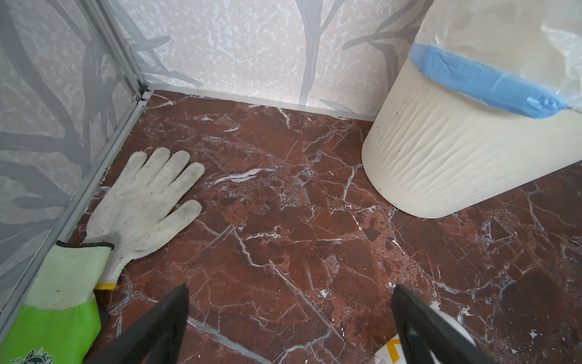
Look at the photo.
Question: If the arm reached for the image centre instead of the white glove @ x=130, y=220, which way would it need to shift to reach the white glove @ x=130, y=220, left or right?
Answer: Left.

Question: Taking the top-left corner as the origin, which would have the minimum y pixel coordinate, the white glove @ x=130, y=220 or the green glove @ x=53, y=331?
Answer: The white glove.

